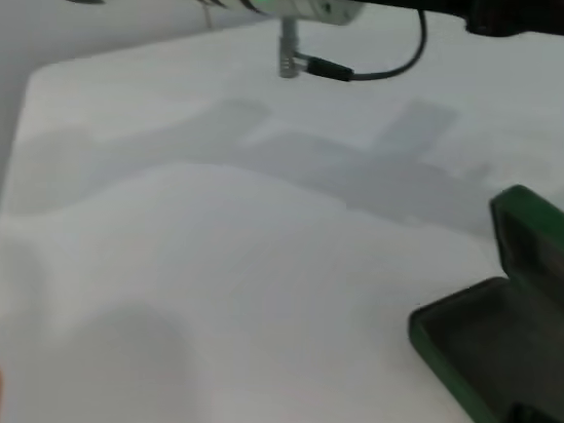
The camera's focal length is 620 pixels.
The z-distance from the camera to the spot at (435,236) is 0.396 m.
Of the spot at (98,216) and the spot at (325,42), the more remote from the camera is the spot at (325,42).
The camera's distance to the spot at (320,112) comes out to 0.530 m.
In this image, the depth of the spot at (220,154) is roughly 0.494 m.
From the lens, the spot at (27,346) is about 0.358 m away.
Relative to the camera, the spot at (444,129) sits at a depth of 0.491 m.
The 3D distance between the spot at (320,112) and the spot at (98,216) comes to 0.203 m.
